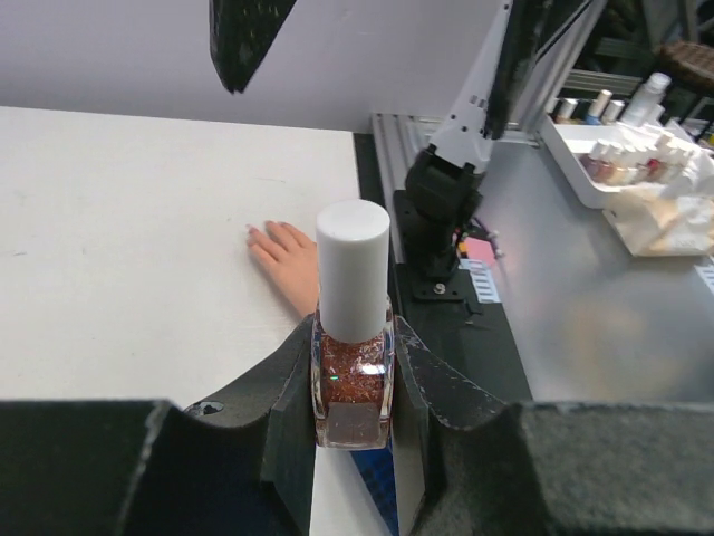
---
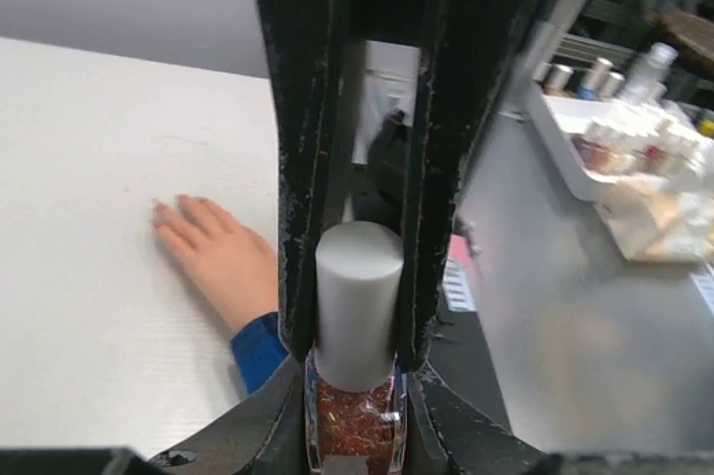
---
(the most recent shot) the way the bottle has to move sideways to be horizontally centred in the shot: left.
